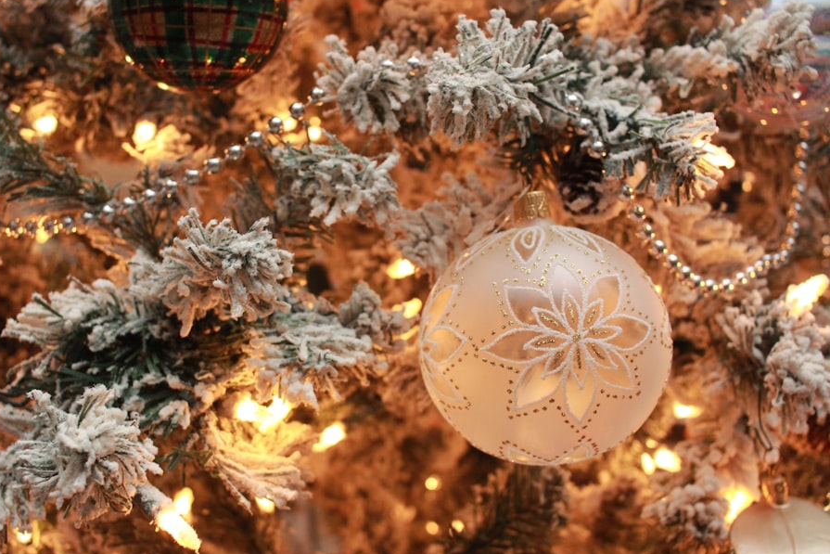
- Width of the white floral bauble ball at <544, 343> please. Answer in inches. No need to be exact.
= 3
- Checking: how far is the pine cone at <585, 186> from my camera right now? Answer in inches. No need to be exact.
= 17
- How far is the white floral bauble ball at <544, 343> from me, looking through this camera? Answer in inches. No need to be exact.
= 15
